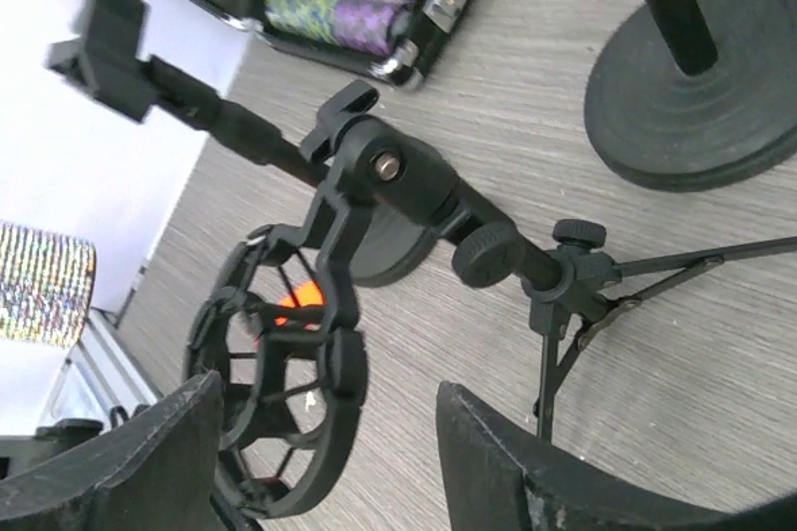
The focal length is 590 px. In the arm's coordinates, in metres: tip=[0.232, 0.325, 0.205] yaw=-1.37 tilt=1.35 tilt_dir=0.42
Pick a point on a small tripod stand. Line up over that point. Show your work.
Small tripod stand: at (572, 284)
Spot straight below the gripper: (341, 396)
Error right in the picture ≈ 0.028 m
Error up in the picture ≈ 0.062 m
Picture right, in the arm's axes = (cos(yaw), sin(yaw)) = (cos(-1.37), sin(-1.37)) = (0.199, -0.980)
Picture up, in the arm's axes = (-sin(yaw), cos(yaw)) = (0.980, 0.199)
Move = error right · picture right + error up · picture up = 0.028 · (0.199, -0.980) + 0.062 · (0.980, 0.199) = (0.066, -0.015) m
Goal = tip + move = (0.232, 0.325) + (0.066, -0.015) = (0.298, 0.310) m
Length of the move = √(0.066² + (-0.015)²) = 0.068 m
Lined up to begin with (within 0.02 m)? 0.068 ≥ 0.02, so no
